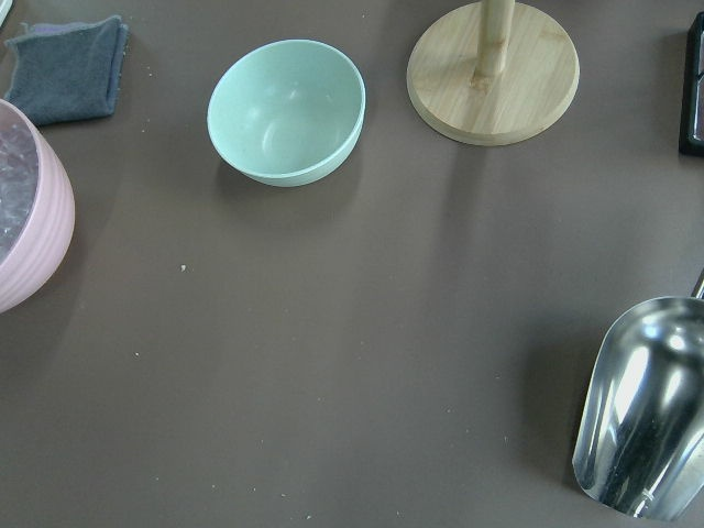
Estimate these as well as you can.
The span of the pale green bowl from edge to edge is 5 inches.
